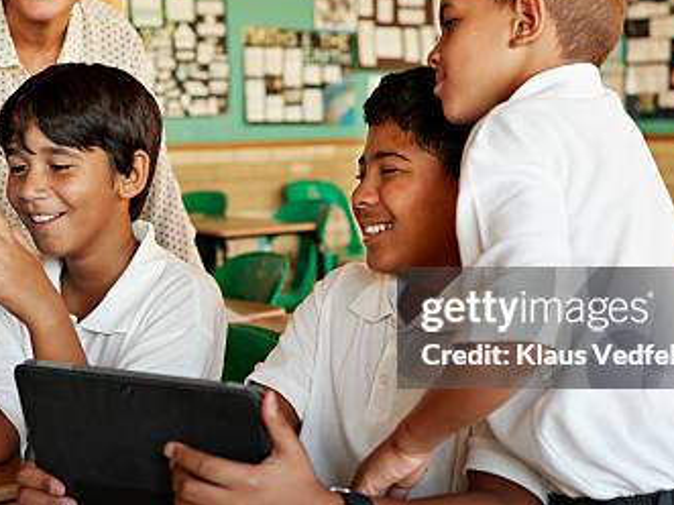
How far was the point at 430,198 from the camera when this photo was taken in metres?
1.40

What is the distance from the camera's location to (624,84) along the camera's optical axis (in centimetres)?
705

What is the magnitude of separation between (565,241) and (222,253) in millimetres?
4664

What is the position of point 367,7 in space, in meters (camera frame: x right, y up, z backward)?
(0.20, 1.57, -7.53)

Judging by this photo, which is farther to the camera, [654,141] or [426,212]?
[654,141]

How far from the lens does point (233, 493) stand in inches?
43.7

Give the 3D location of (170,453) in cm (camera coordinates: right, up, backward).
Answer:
(-16, -19, -114)

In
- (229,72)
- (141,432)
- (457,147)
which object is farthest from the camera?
(229,72)

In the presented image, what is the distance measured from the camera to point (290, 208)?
6.11 metres

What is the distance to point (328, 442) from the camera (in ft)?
5.04

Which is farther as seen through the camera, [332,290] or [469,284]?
[332,290]

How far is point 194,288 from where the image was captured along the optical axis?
1.79 m

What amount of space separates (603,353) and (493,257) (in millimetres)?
190

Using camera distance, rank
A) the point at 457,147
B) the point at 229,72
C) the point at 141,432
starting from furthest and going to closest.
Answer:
the point at 229,72
the point at 457,147
the point at 141,432

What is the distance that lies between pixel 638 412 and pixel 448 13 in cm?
48

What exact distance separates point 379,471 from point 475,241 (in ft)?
0.83

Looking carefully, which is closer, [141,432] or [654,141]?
[141,432]

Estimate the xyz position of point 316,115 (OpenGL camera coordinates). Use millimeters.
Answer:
(-127, 859, -7369)

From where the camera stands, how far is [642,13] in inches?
272

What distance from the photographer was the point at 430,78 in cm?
142

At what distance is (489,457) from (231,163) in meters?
5.76

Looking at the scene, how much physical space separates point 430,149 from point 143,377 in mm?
466

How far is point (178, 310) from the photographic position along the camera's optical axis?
5.75 ft
